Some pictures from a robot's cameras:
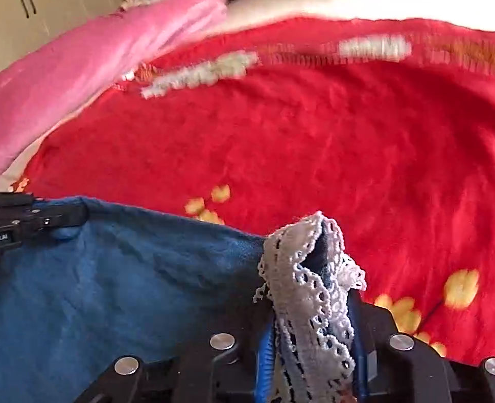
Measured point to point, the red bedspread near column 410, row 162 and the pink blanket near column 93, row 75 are 82.2 cm apart.
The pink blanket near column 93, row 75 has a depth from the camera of 73.3 cm.
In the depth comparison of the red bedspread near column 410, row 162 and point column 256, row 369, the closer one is point column 256, row 369.
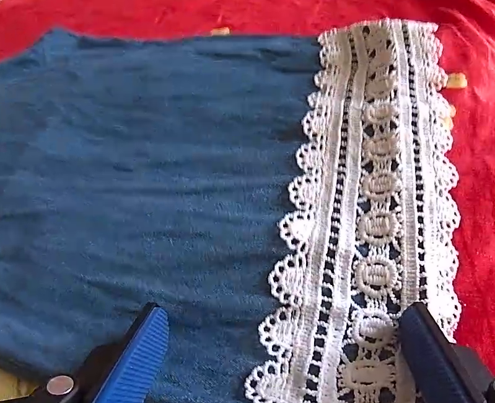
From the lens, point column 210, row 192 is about 15.4 cm away.
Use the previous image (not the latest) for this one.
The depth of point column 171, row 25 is 81.9 cm.
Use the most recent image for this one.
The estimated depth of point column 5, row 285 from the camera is 13.5 cm.
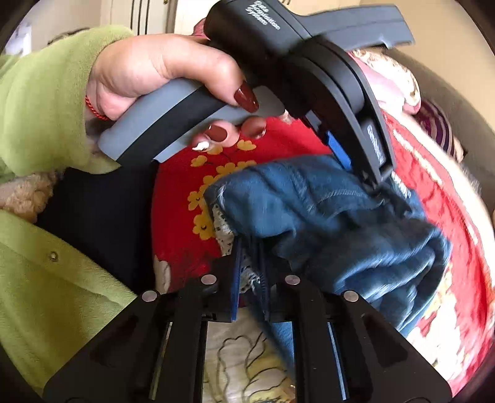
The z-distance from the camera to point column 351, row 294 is 6.1 cm.
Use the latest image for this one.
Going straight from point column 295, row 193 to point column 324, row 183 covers 2.4 cm.
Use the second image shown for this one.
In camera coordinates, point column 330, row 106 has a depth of 17.2 cm.
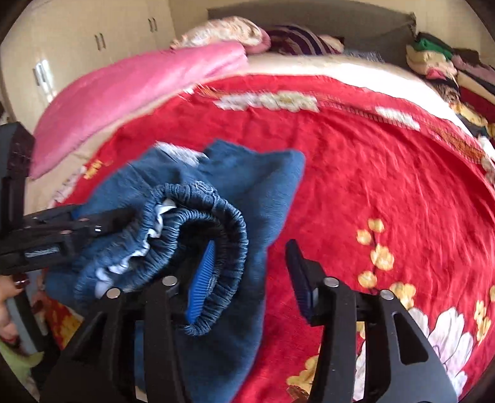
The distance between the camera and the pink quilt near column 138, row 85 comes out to 49.9 cm.
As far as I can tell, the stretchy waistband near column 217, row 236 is 11.5 cm from the camera.
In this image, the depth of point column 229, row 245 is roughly 11.3 cm.
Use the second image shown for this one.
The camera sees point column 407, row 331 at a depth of 9.6 cm.
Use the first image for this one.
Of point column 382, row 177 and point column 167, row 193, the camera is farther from point column 167, row 193.
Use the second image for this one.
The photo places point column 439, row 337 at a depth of 8.4 cm.
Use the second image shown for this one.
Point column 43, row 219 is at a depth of 15.2 cm.
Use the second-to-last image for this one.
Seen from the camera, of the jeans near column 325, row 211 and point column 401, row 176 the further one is point column 401, row 176.
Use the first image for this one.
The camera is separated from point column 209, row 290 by 15.9 cm.
